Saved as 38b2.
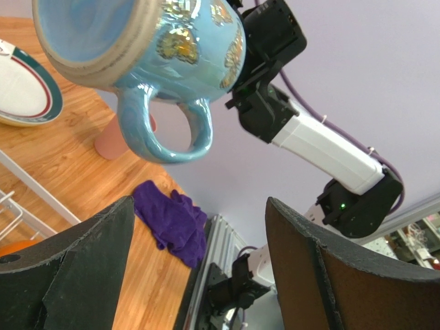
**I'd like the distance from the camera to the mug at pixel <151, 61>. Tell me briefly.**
Roughly 16.5 centimeters.

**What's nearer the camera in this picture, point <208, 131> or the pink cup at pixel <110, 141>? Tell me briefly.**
point <208, 131>

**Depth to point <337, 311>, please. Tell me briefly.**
7.4 centimeters or so.

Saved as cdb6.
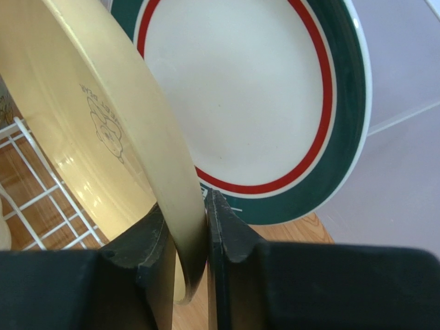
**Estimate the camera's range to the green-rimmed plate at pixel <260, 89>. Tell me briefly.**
19.4 centimeters from the camera.

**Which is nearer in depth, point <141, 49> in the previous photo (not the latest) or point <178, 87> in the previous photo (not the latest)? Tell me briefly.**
Point <141, 49> in the previous photo (not the latest) is closer.

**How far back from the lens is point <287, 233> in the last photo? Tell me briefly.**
Around 37.8 centimeters.

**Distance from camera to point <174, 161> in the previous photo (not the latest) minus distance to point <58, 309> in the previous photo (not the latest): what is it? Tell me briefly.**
Close to 11.8 centimeters.

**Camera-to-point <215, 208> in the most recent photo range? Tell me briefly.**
I'd estimate 11.5 centimeters.

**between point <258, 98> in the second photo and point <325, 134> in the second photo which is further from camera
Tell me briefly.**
Point <258, 98> in the second photo is further away.

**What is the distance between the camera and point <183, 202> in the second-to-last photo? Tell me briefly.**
I'd estimate 77.0 centimeters.

